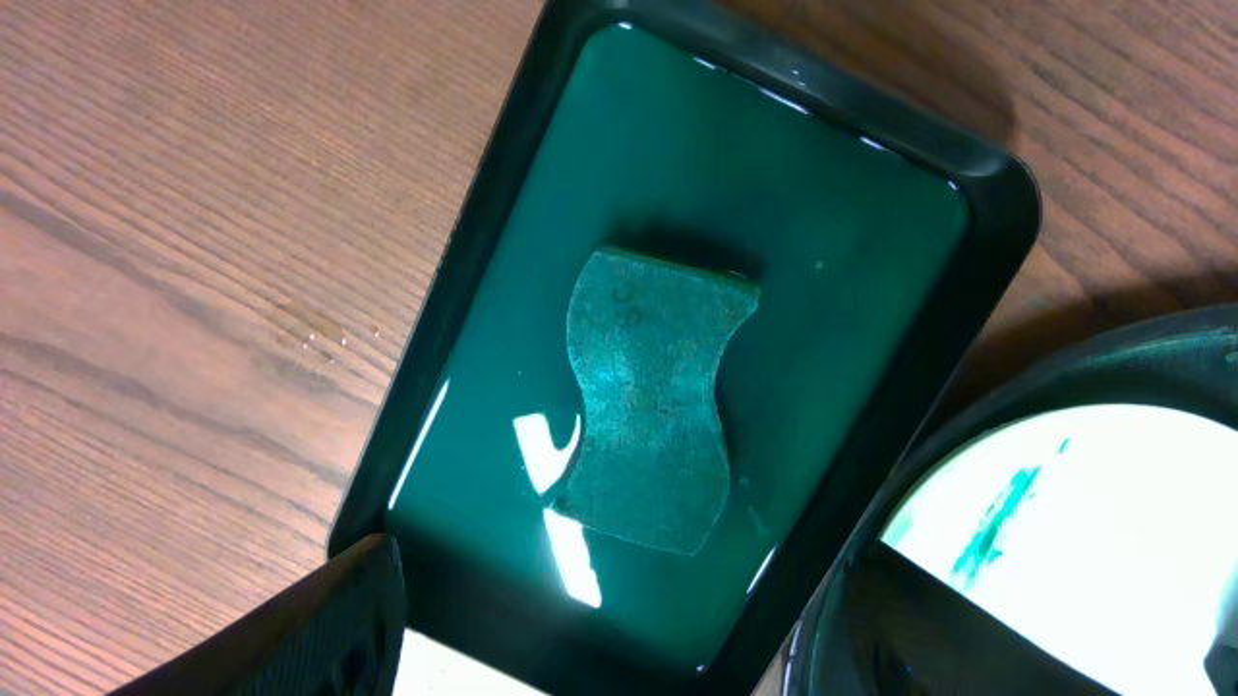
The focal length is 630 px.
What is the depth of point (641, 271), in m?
0.240
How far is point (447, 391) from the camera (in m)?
0.286
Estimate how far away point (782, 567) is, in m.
0.286
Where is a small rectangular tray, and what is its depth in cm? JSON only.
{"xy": [478, 617], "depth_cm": 28.8}
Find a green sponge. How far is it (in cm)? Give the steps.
Position in the image: (654, 310)
Edge pixels: (627, 539), (669, 264)
Size in the image = √((669 − 627)² + (539 − 264)²) = 278 px
Physical size ≈ 11.8 cm
Depth = focal length × physical size / size in the image = 630 × 11.8 / 278 = 26.7 cm
